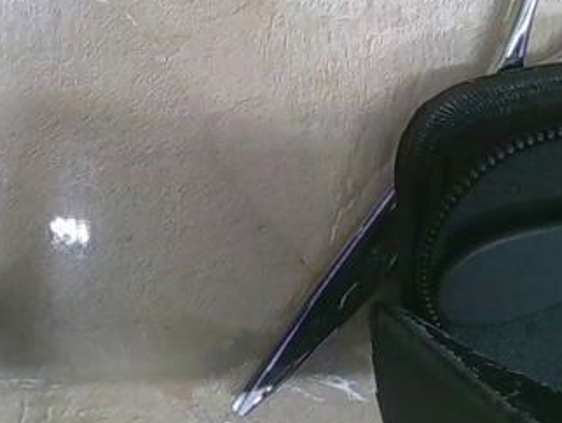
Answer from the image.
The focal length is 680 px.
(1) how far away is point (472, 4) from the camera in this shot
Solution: 13.3 centimeters
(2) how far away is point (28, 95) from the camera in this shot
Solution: 13.1 centimeters
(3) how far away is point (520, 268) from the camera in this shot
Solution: 13.1 centimeters
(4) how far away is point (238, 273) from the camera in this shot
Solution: 14.8 centimeters
